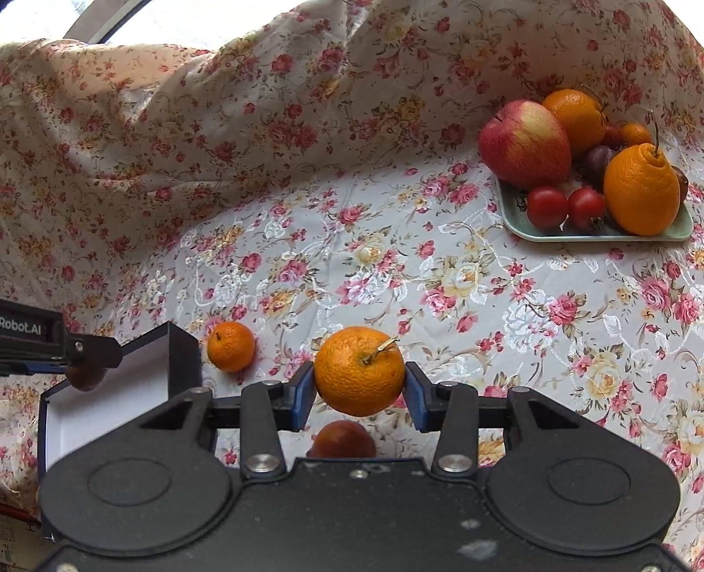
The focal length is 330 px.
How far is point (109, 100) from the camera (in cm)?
30.0
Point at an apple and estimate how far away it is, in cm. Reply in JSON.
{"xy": [524, 144], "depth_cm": 20.0}
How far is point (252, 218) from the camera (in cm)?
35.7
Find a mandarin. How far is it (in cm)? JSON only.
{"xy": [575, 110], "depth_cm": 20.6}
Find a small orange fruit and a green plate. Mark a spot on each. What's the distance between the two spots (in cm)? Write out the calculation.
Small orange fruit: pixel (357, 366), depth ≈ 11.8 cm
Green plate: pixel (517, 221), depth ≈ 23.9 cm
Offset in the image plane ≈ 15.0 cm
Depth offset = 23.9 - 11.8 = 12.1 cm
Straight-line distance = sqrt(offset in the image plane^2 + depth offset^2) = sqrt(15.0^2 + 12.1^2) = 19.3 cm
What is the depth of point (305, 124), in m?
0.312
